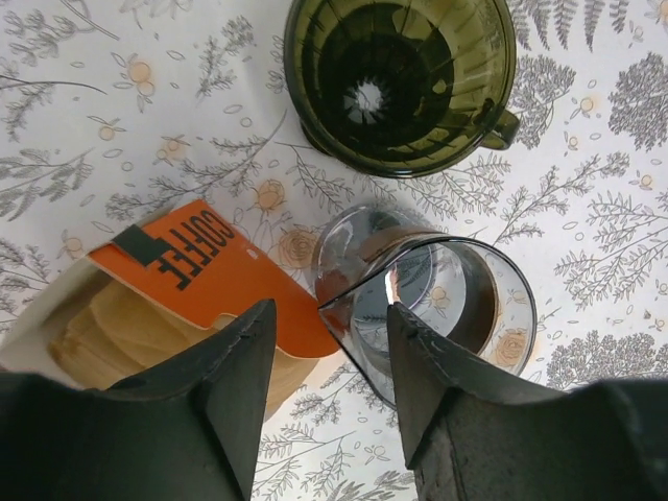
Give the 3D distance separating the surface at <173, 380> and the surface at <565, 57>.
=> Around 309 millimeters
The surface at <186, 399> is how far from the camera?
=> Around 60 millimeters
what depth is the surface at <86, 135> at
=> Around 247 millimeters
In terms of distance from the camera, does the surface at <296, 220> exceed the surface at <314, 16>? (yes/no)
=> Yes
